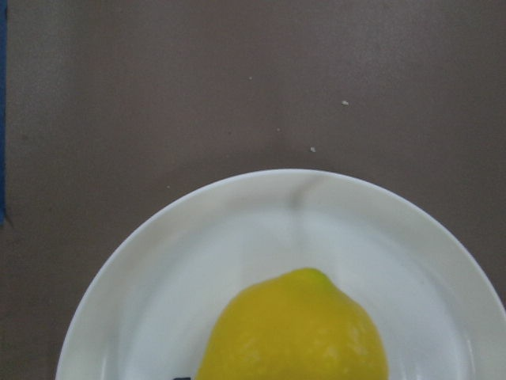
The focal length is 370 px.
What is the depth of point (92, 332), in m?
0.15
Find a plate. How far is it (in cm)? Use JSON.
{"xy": [250, 227], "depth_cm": 16.0}
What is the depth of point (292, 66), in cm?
17.5
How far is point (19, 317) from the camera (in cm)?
16.1
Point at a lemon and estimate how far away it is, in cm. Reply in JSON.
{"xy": [290, 328], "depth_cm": 13.3}
